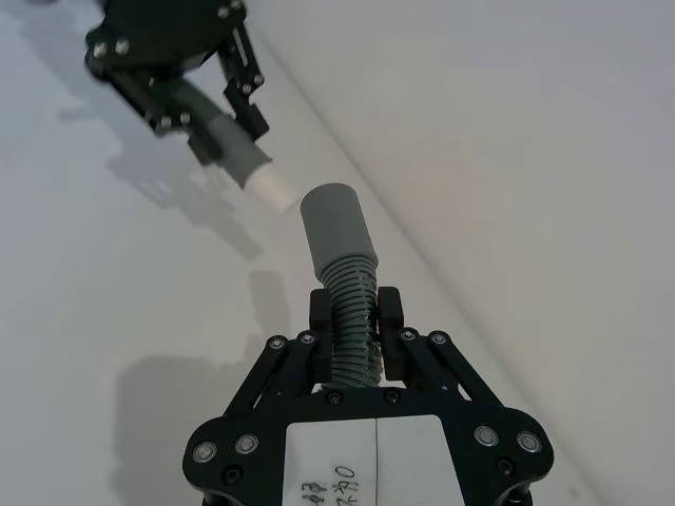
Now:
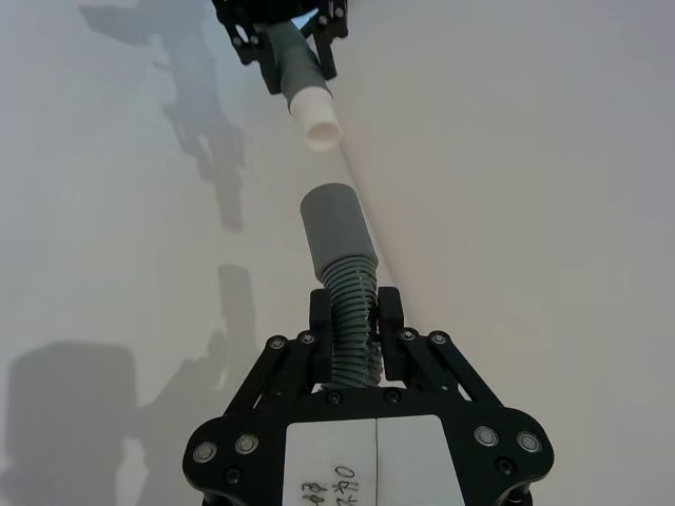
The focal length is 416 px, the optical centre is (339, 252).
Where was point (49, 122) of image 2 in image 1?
out of view
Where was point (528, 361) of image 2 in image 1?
[542, 260]
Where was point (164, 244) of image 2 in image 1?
[117, 253]
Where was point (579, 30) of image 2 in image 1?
out of view
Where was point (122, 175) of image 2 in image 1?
[51, 195]
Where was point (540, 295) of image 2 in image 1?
[537, 190]
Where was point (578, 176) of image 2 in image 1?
[545, 49]
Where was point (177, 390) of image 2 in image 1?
[171, 398]
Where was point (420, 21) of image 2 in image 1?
out of view
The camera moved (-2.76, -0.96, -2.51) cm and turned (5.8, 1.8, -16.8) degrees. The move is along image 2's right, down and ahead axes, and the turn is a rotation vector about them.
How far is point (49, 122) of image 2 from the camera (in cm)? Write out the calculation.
In image 1: out of view, so can't triangulate
Depth by eye ≈ 27.4 cm
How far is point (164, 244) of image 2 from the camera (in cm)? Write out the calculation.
In image 1: (117, 253)
Lens distortion: small
With the camera's turn undone = (117, 253) rotated by (-5.8, -1.8, 16.8) degrees = (104, 228)
Shift in x = 104 - 164 = -60 px
Pixels from centre = 104 - 339 = -235 px
Depth = (focal length · move right - pixels from centre · move ahead) / shift = (416 · (-2.76) - (-235) · (-2.51)) / (-60) = (-1148.16 - 589.85) / (-60) = -1738.01 / (-60) = 29.0 cm
